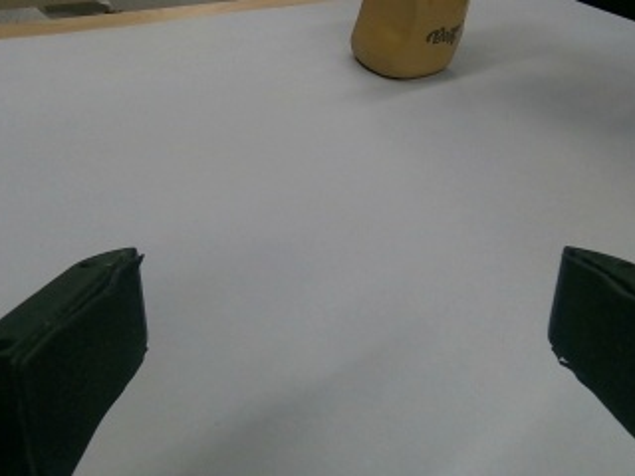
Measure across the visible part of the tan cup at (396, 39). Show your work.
Actual span ≈ 8.1 cm
Opposite edges: (352, 39), (459, 39)
Apparent span = 459 − 352 = 107 px
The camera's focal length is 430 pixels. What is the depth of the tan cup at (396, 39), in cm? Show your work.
Distance from the camera = focal length × actual span ÷ apparent span = 430 × 8.1 ÷ 107 = 32.6 cm
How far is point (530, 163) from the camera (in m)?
0.261
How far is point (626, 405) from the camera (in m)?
0.073
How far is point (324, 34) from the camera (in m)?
0.383
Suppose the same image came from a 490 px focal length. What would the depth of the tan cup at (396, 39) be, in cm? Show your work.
Distance from the camera = focal length × actual span ÷ apparent span = 490 × 8.1 ÷ 107 = 37.1 cm
